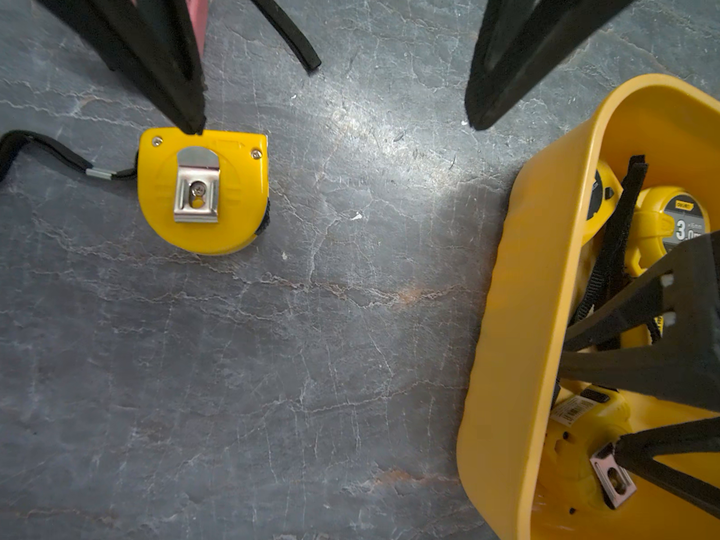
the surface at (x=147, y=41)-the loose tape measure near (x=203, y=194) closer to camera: surface at (x=147, y=41)
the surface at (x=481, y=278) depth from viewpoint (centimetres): 20.4
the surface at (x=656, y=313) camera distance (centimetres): 14.9
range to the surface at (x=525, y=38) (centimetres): 6.9
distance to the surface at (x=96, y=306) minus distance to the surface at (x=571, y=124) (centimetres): -9.0
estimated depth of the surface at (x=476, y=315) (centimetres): 20.1
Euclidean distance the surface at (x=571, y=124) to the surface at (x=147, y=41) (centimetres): 26.4
